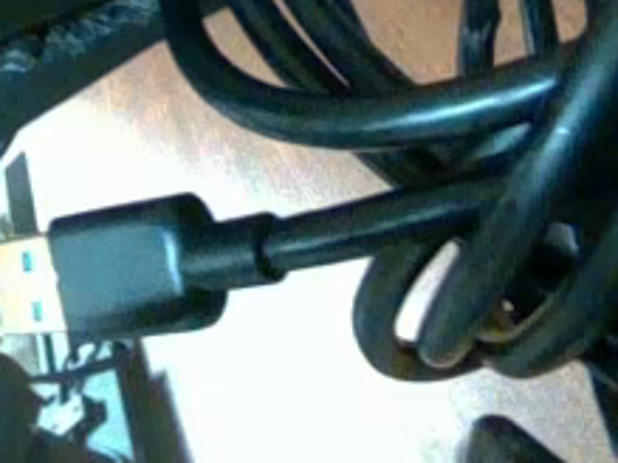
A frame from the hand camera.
How far apart, point to point, are the surface at <447, 1> and the surface at <201, 55>? Give it in cm. Digits only.
45.2
Camera distance of the surface at <388, 21>? Give it in cm. Digits only.
56.9
What's the as-the-crow-flies distance from the surface at <388, 21> to the surface at <232, 311>? Give it in cm. Digits only.
20.3
The surface at <571, 427> is how far from the camera? Give it in cm. Digits only.
38.9
I want to know how far the surface at <255, 402> is from the surface at <134, 416>. Give it in cm. Digits only.
9.2
Depth reading at the surface at <134, 416>? Give it in cm. Digits only.
54.5
